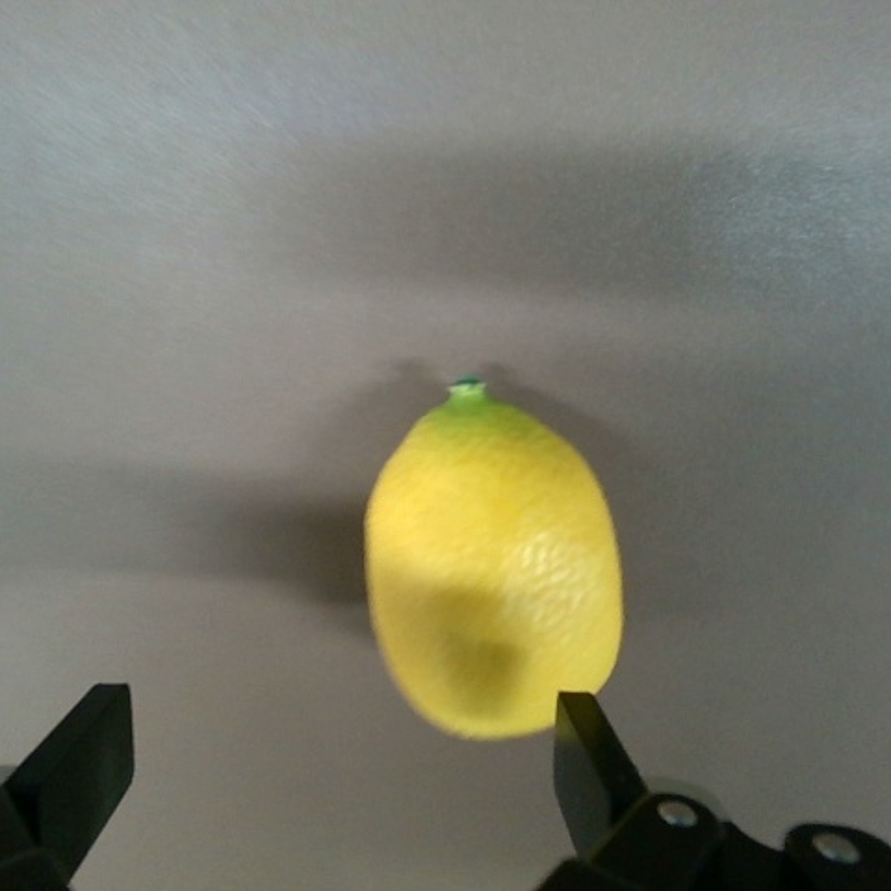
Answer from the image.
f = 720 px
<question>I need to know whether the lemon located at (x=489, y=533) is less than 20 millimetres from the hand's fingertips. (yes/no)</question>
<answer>No</answer>
